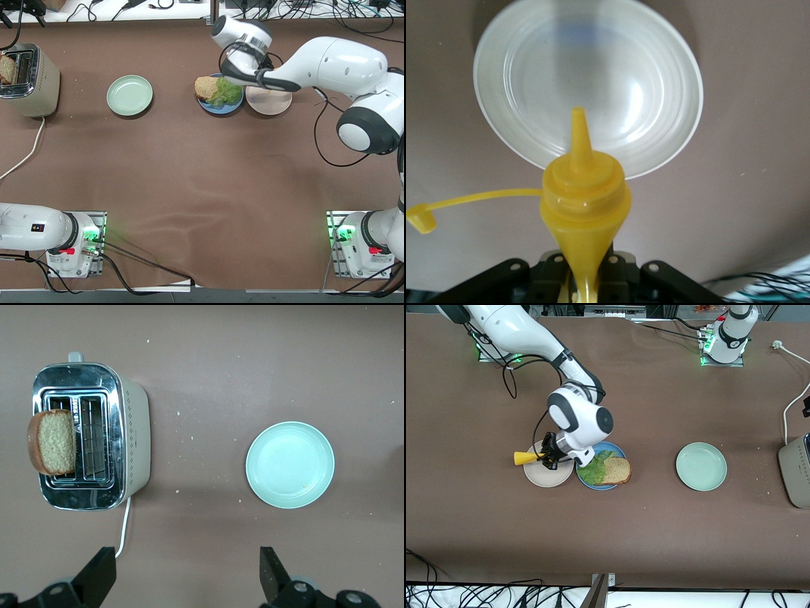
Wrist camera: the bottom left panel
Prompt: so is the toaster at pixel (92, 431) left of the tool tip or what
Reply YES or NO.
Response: YES.

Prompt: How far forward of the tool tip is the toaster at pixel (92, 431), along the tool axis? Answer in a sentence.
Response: The approach-axis offset between the TCP and the toaster at pixel (92, 431) is 272 mm.

